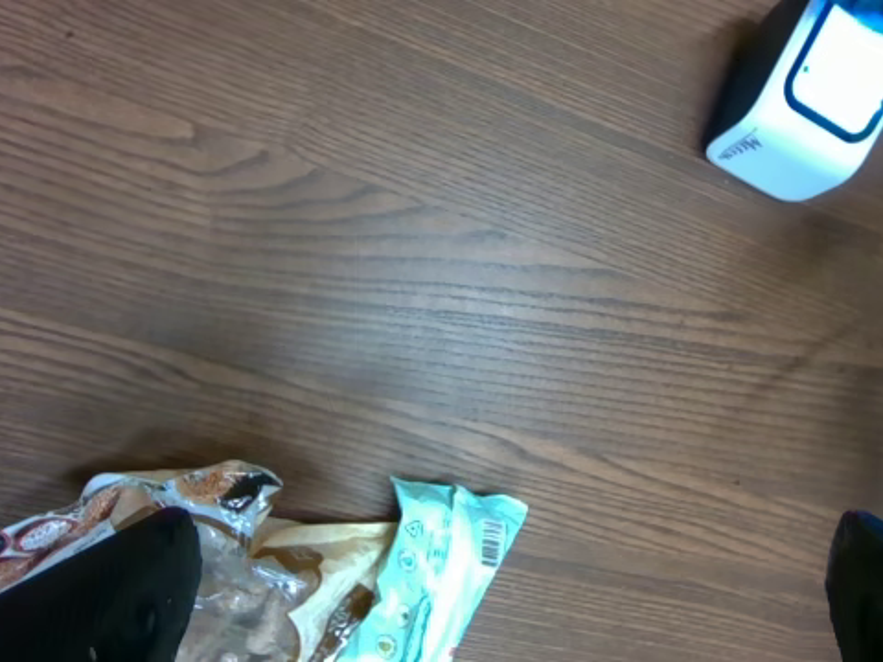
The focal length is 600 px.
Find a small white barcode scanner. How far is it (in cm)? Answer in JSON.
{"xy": [821, 74], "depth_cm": 36.5}
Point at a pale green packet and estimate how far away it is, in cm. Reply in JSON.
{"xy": [460, 526], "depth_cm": 32.7}
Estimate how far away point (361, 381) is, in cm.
35.3
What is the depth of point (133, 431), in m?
0.318
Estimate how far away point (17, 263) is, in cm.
30.4
